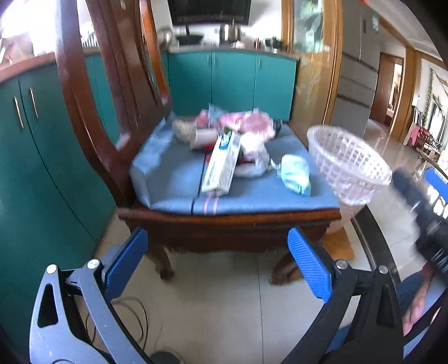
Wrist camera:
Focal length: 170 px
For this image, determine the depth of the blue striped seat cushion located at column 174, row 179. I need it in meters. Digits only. 0.329
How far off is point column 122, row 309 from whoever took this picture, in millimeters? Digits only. 408
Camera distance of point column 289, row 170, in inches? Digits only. 11.3
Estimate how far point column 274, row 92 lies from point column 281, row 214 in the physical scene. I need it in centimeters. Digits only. 160.8
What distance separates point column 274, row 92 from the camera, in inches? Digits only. 58.4
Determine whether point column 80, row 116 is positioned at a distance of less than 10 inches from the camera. yes
